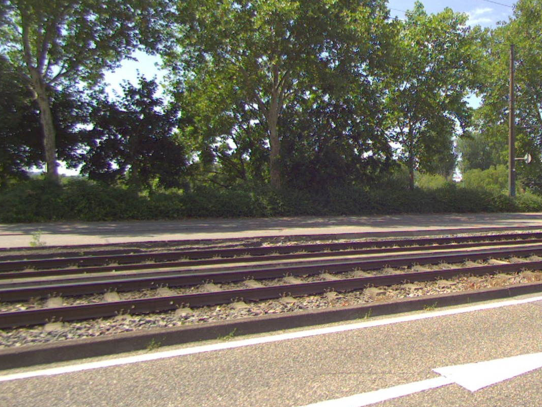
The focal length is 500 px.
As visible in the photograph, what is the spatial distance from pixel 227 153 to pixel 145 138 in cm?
1302

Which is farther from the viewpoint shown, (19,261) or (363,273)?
(19,261)

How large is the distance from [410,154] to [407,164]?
2.43 feet

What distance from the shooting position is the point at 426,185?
3075 cm

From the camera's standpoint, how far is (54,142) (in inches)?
1003

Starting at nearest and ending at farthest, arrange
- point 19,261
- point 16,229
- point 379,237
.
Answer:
1. point 19,261
2. point 379,237
3. point 16,229

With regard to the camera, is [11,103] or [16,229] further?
[11,103]

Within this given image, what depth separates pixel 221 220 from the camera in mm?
20961

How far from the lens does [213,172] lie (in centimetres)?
3640

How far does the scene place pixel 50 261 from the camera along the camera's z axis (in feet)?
33.5

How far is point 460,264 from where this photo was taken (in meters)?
8.07

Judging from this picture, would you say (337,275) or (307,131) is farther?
(307,131)

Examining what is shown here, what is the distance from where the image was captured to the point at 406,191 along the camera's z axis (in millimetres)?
28751

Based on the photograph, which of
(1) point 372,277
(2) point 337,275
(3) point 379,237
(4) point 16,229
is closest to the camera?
(1) point 372,277

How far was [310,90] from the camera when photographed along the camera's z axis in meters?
39.2

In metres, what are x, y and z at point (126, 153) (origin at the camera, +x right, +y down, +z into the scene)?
(-6.87, -2.34, 25.97)

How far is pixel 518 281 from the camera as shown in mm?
6761

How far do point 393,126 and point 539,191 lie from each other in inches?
526

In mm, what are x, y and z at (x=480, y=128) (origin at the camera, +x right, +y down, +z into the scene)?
(17761, -6080, 40304)

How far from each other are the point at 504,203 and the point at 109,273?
30124 mm

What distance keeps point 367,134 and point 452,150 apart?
6477mm

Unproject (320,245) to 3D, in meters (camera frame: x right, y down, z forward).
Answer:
(1.21, 0.97, 12.15)

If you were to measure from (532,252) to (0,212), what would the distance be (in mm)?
19092
